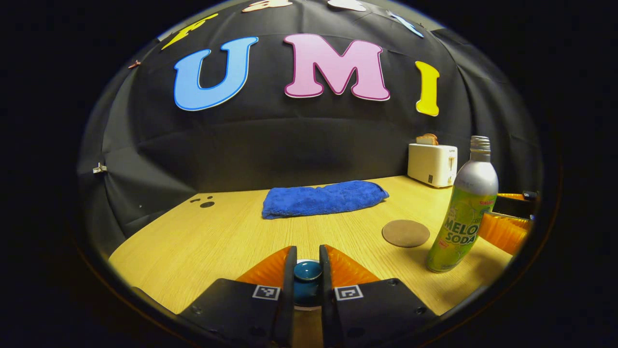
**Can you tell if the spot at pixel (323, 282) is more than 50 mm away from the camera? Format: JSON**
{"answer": true}

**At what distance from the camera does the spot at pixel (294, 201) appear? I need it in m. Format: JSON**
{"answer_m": 0.374}

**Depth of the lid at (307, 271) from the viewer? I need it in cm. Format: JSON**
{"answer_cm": 9.8}

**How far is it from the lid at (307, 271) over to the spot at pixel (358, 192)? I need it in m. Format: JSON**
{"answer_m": 0.346}

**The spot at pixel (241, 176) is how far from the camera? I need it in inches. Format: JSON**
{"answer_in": 19.7}

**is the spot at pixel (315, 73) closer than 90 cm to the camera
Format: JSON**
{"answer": true}

